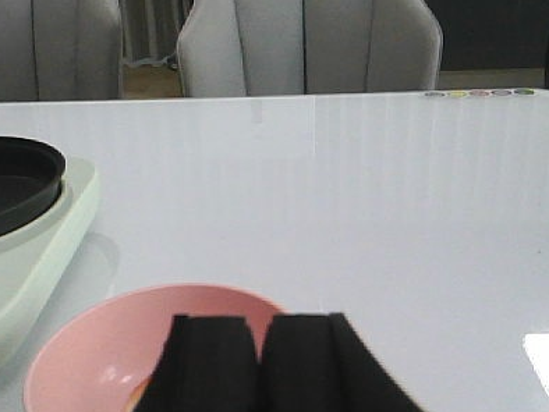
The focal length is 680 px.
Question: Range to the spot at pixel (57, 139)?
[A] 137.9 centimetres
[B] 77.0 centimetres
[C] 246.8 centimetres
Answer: B

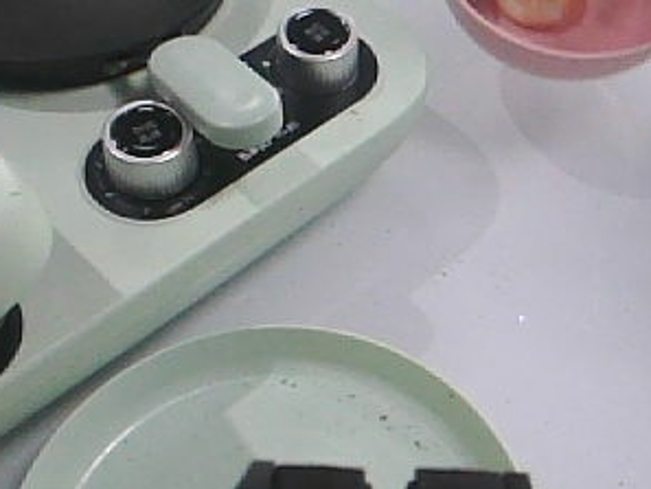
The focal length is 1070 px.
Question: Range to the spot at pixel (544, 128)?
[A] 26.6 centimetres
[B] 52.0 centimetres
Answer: B

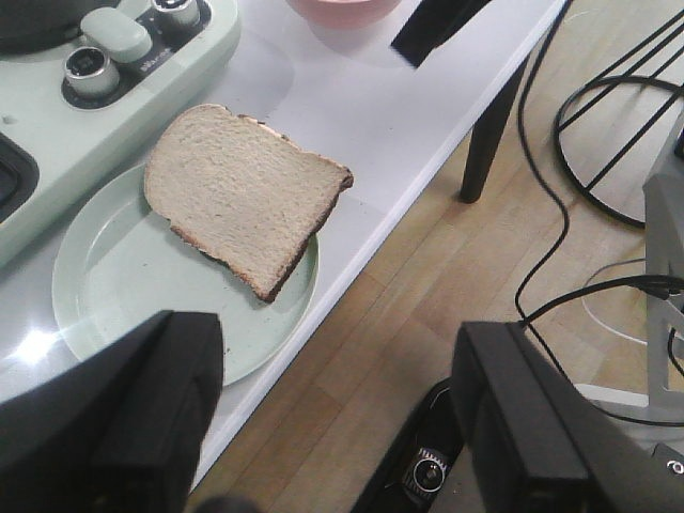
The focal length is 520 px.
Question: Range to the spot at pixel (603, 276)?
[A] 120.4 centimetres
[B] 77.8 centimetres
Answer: A

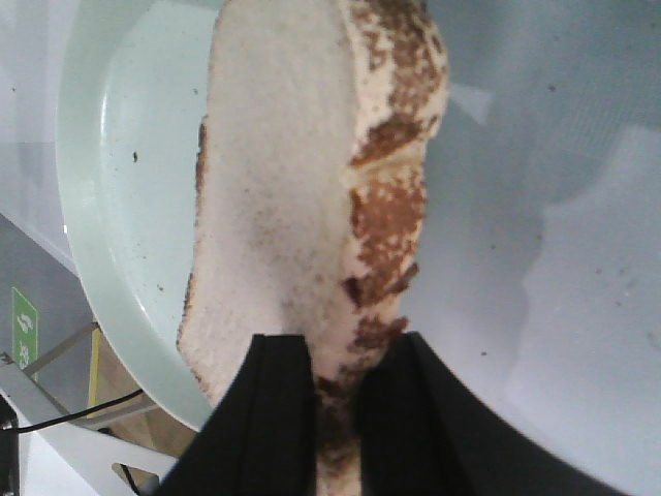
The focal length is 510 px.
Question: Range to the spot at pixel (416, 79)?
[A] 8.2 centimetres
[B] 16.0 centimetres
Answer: A

